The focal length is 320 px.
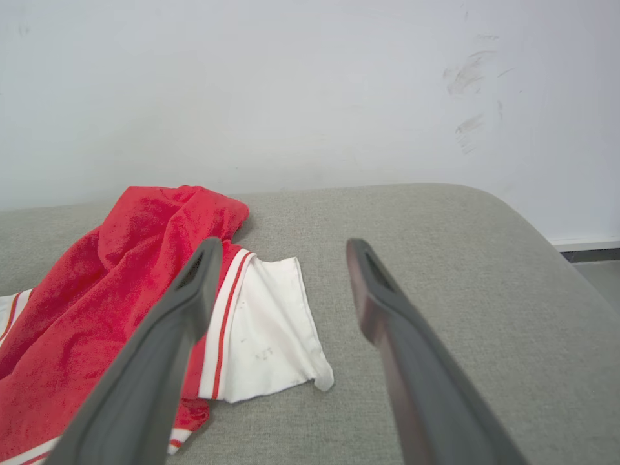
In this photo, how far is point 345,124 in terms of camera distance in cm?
58.3

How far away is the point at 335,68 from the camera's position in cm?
52.8

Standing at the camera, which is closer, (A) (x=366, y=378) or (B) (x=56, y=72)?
(A) (x=366, y=378)

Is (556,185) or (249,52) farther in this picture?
(556,185)

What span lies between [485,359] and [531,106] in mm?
538

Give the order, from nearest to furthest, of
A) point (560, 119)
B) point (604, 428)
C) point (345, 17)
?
point (604, 428) → point (345, 17) → point (560, 119)

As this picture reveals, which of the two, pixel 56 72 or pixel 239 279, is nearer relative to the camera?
pixel 239 279

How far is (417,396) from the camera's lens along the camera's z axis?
66mm

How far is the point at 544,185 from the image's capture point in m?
0.688

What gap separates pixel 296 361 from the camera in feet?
0.771

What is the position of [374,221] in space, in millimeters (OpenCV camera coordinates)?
(77, -13, 391)

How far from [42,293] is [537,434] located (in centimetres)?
39.8

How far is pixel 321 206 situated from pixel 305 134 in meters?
0.222

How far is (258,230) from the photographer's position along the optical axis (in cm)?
37.7

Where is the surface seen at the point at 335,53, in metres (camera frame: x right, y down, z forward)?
(0.042, -0.293, 0.516)

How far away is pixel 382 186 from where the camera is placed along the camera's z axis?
48.2 cm

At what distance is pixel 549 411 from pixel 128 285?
1.139 feet

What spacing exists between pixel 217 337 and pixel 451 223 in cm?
29.7

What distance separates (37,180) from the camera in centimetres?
60.2

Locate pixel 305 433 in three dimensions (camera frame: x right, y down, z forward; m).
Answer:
(-0.003, 0.132, 0.206)

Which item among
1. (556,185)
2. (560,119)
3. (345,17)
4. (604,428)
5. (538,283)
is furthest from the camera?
(556,185)

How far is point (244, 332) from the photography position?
0.841ft

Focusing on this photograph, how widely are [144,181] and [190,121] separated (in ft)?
0.547
